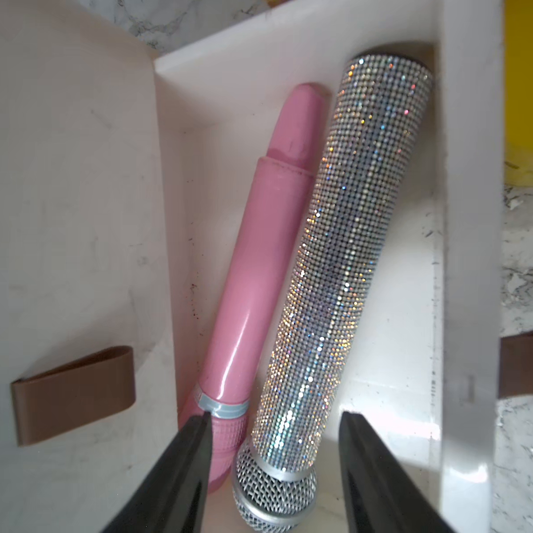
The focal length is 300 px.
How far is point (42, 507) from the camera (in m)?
0.098
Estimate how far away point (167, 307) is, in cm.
13.8
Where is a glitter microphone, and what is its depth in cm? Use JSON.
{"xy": [384, 91], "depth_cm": 12.0}
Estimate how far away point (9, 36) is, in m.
0.085
